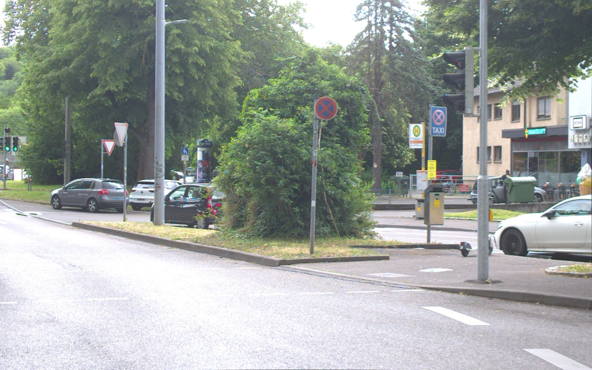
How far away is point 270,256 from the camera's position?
19.2 meters

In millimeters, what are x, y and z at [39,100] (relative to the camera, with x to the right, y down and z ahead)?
(-15652, -4952, 65083)

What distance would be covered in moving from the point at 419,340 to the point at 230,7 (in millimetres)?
44974

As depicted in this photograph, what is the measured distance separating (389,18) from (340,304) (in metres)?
49.8

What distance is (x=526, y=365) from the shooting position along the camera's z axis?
8.76m

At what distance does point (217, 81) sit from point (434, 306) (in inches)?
1612

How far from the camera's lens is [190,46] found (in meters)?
50.1

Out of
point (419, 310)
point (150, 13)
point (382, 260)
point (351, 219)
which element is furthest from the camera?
point (150, 13)

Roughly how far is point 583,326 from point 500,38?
6713 mm

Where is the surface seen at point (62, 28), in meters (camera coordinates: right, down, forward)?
(-12.31, -8.06, 56.16)

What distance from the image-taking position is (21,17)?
219ft

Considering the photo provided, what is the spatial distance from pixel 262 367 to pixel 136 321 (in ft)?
9.71

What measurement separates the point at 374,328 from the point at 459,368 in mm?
2344

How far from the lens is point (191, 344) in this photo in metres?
9.58

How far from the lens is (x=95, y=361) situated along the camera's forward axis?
856 cm

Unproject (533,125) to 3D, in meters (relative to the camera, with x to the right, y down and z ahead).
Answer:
(14.54, -3.40, 64.20)

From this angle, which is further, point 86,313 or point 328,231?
point 328,231

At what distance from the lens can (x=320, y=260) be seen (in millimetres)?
18494

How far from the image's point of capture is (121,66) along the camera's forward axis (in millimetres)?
51196

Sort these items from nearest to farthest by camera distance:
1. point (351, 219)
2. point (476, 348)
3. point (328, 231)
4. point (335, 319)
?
1. point (476, 348)
2. point (335, 319)
3. point (328, 231)
4. point (351, 219)

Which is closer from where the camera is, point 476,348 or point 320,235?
point 476,348

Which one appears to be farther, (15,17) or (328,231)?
(15,17)

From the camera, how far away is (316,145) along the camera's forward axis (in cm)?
2265
